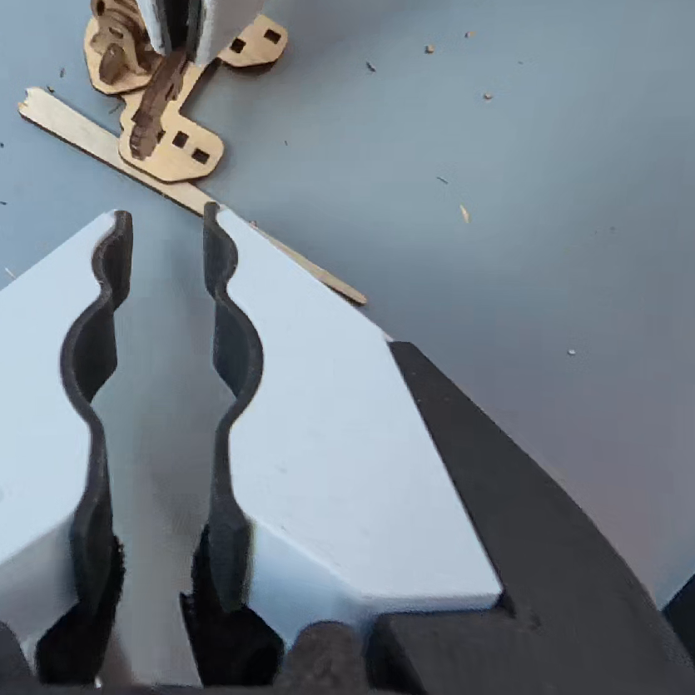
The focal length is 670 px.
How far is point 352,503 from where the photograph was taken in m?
0.077

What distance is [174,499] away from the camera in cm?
16.2

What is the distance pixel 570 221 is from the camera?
0.204 meters

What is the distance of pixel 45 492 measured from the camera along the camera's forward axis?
0.069 m

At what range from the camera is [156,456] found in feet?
0.528

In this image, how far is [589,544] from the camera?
80mm
